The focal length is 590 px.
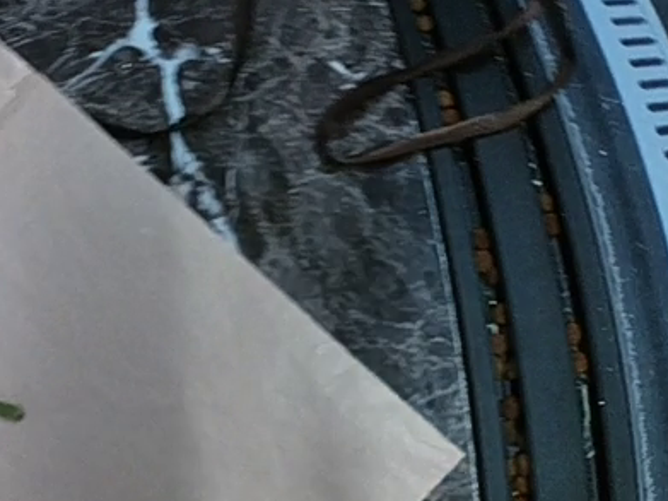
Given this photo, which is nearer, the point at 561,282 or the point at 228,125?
the point at 561,282

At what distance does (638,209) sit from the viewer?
0.207 m

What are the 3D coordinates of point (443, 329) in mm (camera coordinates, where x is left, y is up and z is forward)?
(-39, -27, 204)

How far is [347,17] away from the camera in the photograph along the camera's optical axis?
0.242m

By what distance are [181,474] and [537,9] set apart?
23.6 centimetres

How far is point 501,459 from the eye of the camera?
0.624 feet

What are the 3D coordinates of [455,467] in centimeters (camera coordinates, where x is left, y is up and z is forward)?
(-4.3, -7.4, 19.0)

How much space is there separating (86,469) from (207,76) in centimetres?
16.7

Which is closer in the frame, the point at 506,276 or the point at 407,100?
the point at 506,276

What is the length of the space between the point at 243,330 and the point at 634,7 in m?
0.224

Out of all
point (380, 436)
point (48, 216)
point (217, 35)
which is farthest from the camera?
point (217, 35)

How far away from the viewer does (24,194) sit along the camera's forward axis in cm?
21.8

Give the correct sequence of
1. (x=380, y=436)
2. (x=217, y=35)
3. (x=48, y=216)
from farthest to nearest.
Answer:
(x=217, y=35) > (x=48, y=216) > (x=380, y=436)

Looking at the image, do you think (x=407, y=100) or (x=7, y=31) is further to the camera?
(x=7, y=31)

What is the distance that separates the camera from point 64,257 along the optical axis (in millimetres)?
214

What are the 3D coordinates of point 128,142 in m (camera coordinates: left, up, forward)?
(0.085, 0.045, 0.231)

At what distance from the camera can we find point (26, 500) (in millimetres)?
192

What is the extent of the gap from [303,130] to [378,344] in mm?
88

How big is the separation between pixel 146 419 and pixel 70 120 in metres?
0.126

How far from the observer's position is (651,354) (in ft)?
0.633

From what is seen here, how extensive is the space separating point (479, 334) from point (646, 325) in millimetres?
65

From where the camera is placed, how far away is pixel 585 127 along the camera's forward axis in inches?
8.55

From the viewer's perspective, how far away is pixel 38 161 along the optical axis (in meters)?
0.218
